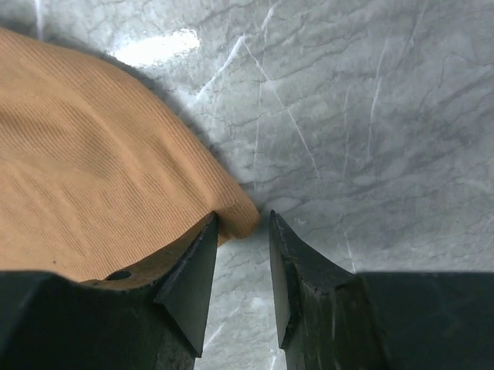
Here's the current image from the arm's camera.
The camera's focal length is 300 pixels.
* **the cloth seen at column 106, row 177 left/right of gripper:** left
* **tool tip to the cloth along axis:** 1.4 cm
